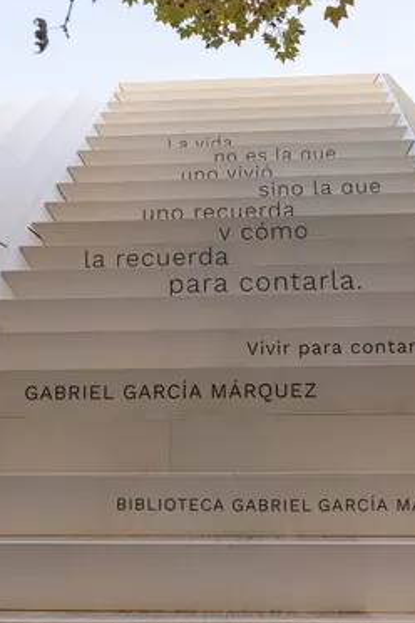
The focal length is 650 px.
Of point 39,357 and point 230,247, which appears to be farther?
point 230,247

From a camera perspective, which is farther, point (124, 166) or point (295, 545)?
point (124, 166)

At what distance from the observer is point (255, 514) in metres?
2.51

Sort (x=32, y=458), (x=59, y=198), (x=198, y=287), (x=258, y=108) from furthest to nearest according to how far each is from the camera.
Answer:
(x=258, y=108)
(x=59, y=198)
(x=198, y=287)
(x=32, y=458)

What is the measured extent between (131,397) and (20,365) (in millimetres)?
682

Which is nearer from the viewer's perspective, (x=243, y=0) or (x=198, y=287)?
(x=198, y=287)

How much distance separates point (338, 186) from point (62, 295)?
217cm

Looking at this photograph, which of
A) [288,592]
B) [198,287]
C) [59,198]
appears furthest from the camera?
[59,198]

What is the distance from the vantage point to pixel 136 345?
332 centimetres

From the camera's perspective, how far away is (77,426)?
284 cm

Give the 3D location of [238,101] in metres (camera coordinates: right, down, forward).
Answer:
(0.32, -2.16, 6.78)

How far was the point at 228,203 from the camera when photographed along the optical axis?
179 inches

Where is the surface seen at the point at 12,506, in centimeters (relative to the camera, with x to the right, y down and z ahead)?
(-78, 78, 261)

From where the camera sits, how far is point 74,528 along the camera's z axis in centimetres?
258

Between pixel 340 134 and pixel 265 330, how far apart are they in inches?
117

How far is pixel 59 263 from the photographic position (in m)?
4.09

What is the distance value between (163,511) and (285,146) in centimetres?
363

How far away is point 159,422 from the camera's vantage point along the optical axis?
2793mm

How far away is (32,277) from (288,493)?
2.12 m

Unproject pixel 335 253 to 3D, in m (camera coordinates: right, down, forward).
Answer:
(0.78, -0.35, 3.93)

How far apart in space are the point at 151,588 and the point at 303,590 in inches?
21.2

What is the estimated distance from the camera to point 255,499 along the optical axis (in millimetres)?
2516

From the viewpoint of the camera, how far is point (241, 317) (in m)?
3.49
